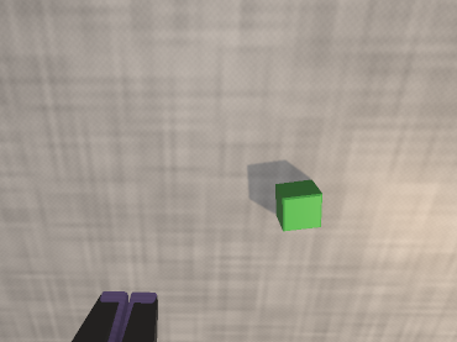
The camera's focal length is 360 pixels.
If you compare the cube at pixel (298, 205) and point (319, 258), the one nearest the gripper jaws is the cube at pixel (298, 205).
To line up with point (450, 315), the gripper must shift right.
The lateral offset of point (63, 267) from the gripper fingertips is 5.5 centimetres to the left.
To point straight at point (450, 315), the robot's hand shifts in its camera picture down.
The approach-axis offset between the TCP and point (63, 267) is 7.9 centimetres.
